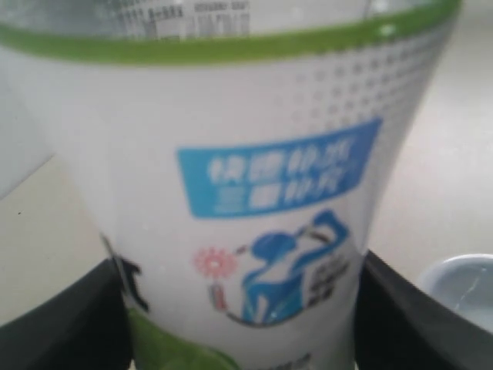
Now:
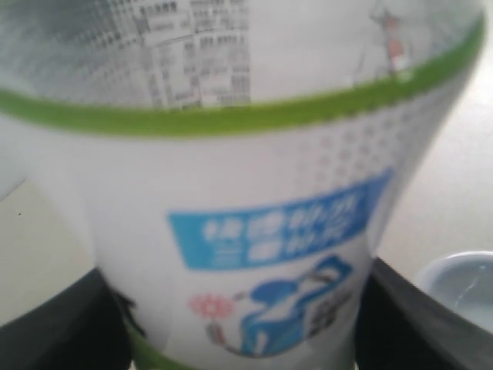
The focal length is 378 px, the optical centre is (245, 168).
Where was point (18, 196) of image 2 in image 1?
[17, 194]
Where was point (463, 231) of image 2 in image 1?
[463, 235]
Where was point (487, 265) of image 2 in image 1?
[487, 268]
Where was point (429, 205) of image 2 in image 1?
[430, 209]
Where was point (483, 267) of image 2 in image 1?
[484, 270]
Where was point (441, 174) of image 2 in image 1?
[442, 179]
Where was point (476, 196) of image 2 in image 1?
[476, 200]
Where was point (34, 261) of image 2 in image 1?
[33, 260]
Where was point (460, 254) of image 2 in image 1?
[461, 257]
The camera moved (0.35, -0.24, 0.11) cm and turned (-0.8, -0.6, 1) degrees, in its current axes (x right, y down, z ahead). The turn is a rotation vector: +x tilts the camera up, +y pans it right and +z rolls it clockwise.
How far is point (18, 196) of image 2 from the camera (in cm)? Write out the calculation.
In image 1: (17, 194)
Lens distortion: small
Without the rotation = (17, 194) rotated by (0.8, 0.6, -1) degrees = (23, 192)
Parallax in x = 23 - 18 = 5 px, too small to triangulate
Estimated depth ≈ 27.8 cm
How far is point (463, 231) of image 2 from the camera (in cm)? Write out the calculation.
In image 1: (463, 235)
Lens distortion: small
Without the rotation = (463, 235) rotated by (0.8, 0.6, -1) degrees = (469, 226)
Parallax in x = 469 - 463 = 6 px, too small to triangulate
Estimated depth ≈ 17.6 cm
